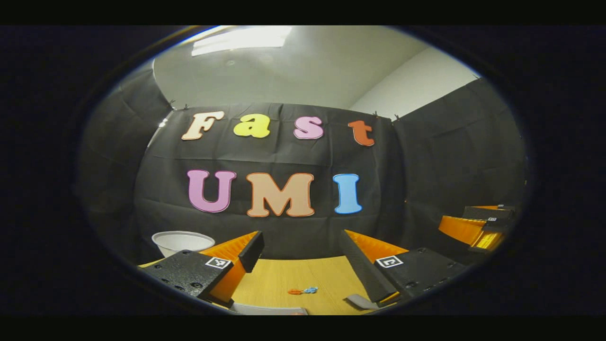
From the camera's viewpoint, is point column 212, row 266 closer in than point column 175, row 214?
Yes

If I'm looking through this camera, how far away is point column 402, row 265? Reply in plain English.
5.1 centimeters.

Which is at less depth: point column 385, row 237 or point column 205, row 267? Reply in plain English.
That would be point column 205, row 267.

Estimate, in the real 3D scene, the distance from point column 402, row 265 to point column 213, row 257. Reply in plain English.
Close to 10.5 centimeters.

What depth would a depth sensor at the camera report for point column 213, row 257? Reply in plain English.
Close to 6.4 centimeters.

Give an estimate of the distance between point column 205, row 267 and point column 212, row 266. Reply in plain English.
Around 0.5 centimeters, point to point.

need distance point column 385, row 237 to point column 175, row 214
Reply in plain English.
I get 108.1 centimeters.

